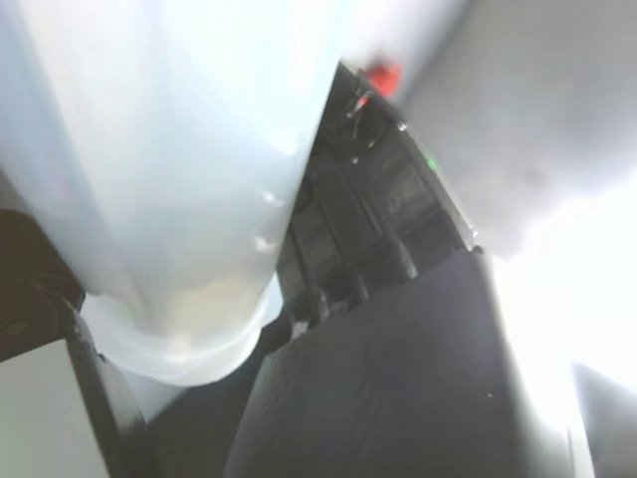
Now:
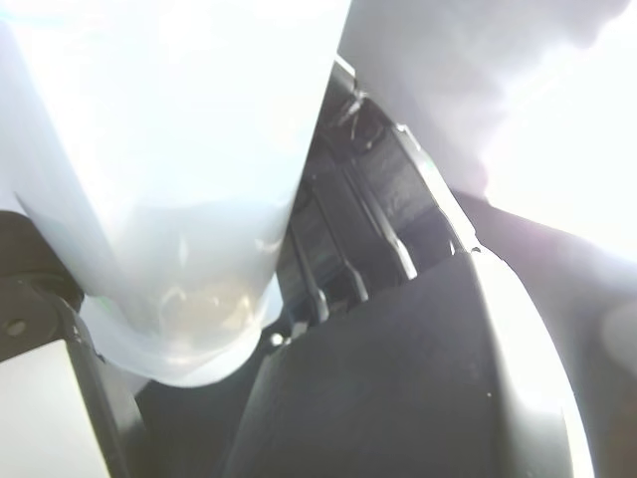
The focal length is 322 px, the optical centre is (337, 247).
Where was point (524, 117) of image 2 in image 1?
[532, 251]
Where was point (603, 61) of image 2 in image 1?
[599, 224]
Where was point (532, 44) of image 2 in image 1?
[548, 202]
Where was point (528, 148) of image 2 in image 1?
[532, 276]
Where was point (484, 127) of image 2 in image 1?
[499, 253]
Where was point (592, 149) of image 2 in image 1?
[583, 286]
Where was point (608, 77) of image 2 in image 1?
[601, 235]
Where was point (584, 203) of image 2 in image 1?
[572, 327]
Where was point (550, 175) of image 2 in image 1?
[547, 300]
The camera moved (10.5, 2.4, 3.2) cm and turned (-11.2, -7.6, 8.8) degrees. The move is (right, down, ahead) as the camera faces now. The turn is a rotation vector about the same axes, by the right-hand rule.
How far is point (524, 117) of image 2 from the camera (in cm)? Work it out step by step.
Same point in image 1: (532, 251)
Lens distortion: small
Without the rotation = (532, 251) rotated by (11.2, 7.6, -8.8) degrees = (595, 147)
Parallax in x = 595 - 524 = 71 px
Pixels from centre = 595 - 337 = 258 px
Depth = (focal length * move right - pixels from centre * move ahead) / parallax = (322 * 10.5 - 258 * 3.2) / 71 = (3381 - 825.6) / 71 = 2555.4 / 71 = 36.0 cm
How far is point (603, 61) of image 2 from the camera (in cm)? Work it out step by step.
Same point in image 1: (599, 224)
Lens distortion: too large to triangulate
Depth: about 30.0 cm
